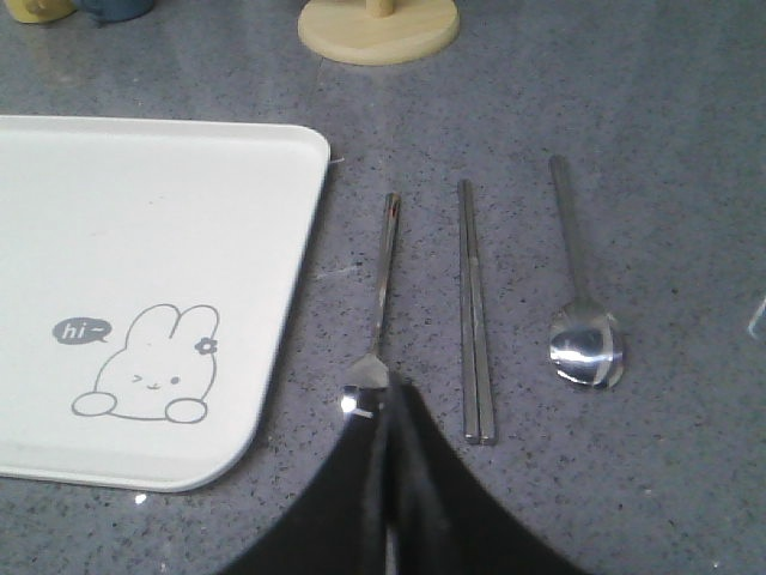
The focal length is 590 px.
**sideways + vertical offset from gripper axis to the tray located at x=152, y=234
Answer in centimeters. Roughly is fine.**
15 cm left, then 4 cm down

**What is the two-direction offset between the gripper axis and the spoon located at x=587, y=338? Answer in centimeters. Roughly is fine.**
10 cm right, then 7 cm down

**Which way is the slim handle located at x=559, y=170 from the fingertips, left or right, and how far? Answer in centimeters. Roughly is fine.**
12 cm right

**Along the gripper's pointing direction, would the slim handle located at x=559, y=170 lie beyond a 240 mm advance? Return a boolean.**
True

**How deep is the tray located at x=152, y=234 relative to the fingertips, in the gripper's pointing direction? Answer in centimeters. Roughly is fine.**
26 cm

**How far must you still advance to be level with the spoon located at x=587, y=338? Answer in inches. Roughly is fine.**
7 in

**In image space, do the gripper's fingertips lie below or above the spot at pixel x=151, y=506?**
Above

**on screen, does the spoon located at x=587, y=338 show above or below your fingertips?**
Above

